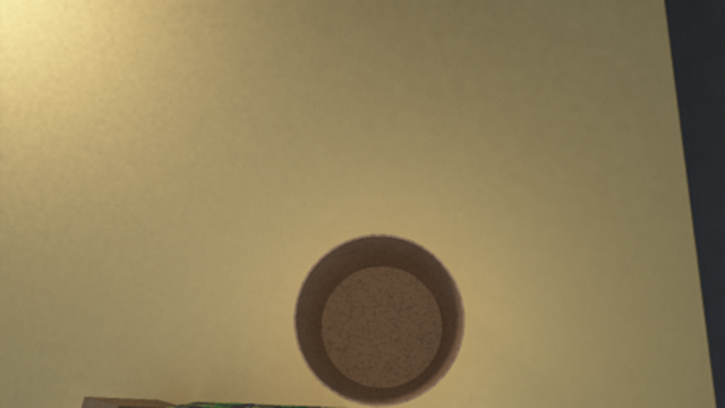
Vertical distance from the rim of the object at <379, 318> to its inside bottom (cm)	15 centimetres
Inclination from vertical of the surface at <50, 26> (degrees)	90 degrees
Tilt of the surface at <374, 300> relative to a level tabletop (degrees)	0 degrees
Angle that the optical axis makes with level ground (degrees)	80 degrees
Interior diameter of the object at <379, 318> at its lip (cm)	13 centimetres
